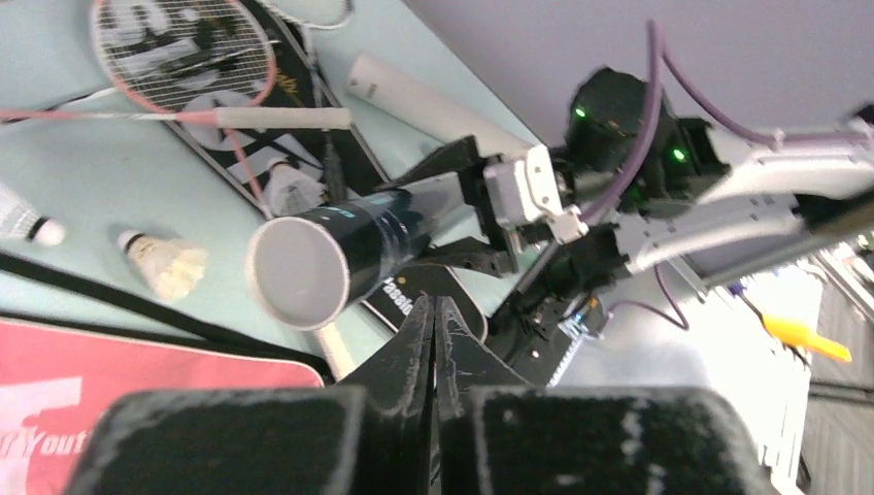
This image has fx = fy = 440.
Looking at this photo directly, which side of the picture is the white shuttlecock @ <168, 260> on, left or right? left
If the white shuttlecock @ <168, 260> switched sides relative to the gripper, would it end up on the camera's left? no
